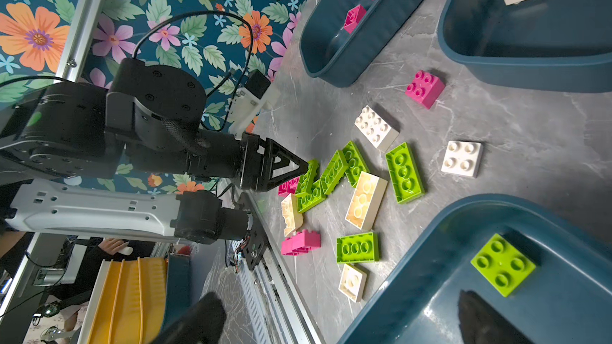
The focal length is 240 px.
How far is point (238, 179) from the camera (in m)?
0.307
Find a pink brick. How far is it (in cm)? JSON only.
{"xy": [427, 86], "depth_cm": 27.7}
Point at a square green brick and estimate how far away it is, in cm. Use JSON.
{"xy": [501, 262], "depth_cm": 18.1}
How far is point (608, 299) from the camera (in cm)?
15.3
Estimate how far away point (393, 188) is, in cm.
29.8
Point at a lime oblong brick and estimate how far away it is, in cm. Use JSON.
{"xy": [356, 247], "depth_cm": 30.6}
